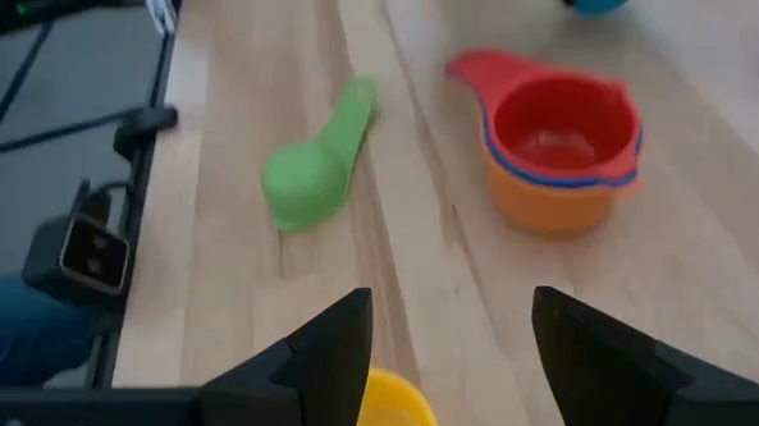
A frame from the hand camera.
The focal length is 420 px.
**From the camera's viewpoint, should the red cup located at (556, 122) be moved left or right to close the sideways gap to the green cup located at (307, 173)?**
left

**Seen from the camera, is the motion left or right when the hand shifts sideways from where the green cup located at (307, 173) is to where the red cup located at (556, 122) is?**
right

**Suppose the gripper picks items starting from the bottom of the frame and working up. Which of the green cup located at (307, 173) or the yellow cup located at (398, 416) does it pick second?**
the green cup

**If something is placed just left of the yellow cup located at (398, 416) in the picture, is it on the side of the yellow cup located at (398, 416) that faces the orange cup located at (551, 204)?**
no

